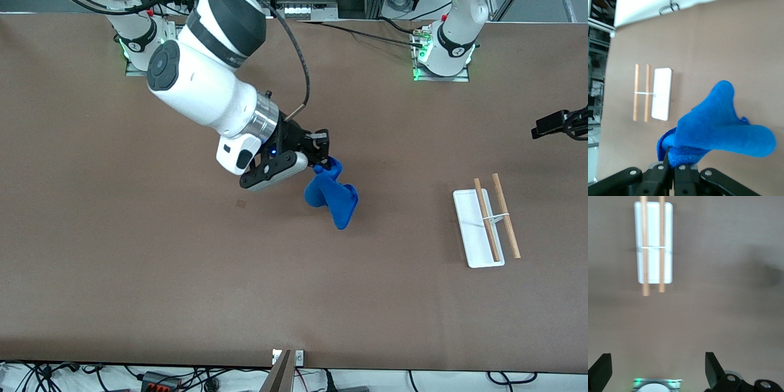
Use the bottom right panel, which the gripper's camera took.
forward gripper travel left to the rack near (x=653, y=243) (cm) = 33.9
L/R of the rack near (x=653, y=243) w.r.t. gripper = left
